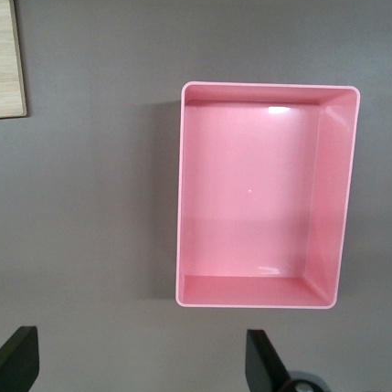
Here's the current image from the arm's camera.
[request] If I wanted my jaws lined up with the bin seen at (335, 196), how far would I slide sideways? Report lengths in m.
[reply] Right 0.262 m
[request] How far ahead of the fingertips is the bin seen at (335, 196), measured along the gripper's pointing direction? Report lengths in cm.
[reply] 36.3 cm
